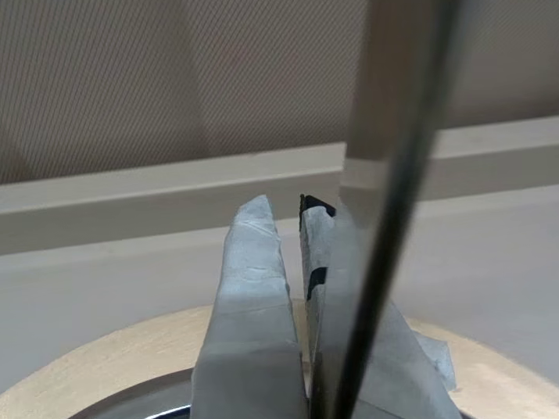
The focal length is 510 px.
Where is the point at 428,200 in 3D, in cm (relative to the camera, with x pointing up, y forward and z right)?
(0.4, 22.7, 6.5)

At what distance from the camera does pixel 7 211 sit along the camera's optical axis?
18.6 cm

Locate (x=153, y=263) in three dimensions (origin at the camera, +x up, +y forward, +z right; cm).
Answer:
(-2.3, 20.8, -5.3)

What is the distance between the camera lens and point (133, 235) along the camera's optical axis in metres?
0.212

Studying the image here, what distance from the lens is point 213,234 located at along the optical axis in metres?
0.217

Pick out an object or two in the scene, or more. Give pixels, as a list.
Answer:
- steel utensil handle [403, 70]

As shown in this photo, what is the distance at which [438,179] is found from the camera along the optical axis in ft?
0.702

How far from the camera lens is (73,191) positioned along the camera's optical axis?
191 millimetres

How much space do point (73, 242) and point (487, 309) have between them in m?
0.171

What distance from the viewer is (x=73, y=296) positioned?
0.652 ft

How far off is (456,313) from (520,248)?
0.138 ft

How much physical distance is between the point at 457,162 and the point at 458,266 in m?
0.042

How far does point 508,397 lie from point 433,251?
8.2cm

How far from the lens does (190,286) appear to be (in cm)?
20.3

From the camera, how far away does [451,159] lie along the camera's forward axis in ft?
0.670
